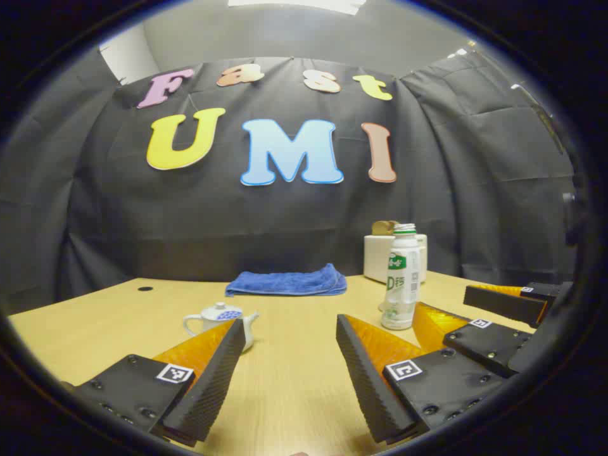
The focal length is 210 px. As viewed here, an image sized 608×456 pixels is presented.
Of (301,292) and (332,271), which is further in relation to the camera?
(332,271)

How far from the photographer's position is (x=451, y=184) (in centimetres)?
80.0

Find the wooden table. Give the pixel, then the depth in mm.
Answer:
(297, 380), 187 mm

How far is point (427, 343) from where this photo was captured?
93 millimetres

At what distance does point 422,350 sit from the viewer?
76 mm

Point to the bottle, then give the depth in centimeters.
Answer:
(403, 278), 29.7 centimeters

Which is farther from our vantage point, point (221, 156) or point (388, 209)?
point (388, 209)

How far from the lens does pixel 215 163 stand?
66.5 cm

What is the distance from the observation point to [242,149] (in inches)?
26.93

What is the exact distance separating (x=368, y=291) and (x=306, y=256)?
10.57 inches

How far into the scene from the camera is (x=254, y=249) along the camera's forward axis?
68.6 centimetres

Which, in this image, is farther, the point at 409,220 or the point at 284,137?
the point at 409,220

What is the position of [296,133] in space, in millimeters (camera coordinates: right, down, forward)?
(-23, -424, 719)

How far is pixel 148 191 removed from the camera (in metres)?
0.611

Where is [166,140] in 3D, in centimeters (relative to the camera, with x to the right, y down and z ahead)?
(-56.0, -42.2, 62.4)

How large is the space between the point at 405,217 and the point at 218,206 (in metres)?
0.735

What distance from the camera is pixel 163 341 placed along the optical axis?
23.7 cm

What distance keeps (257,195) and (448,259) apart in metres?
0.920

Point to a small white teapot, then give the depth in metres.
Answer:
(218, 315), 0.255 metres

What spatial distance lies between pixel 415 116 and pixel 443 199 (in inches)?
20.61
